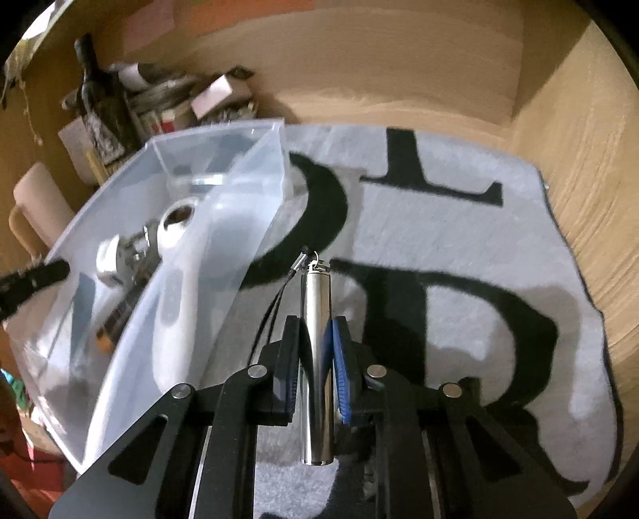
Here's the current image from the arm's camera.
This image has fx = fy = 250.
Of pixel (329, 224) and pixel (490, 349), which one is farther from the camera?
pixel (329, 224)
Kindly provide the distance between pixel (490, 349) and pixel (164, 94).
463 millimetres
Give me the range from the camera to pixel (411, 180).
239 millimetres
Which one is less deep in the scene, pixel (164, 94) or pixel (364, 298)?
pixel (364, 298)
Using depth, how far is pixel (329, 224) from pixel (236, 123)?
125 millimetres
Depth of pixel (380, 252) from the viewer?
184 millimetres
In this picture, how far from the camera is pixel (236, 123)?
186 millimetres
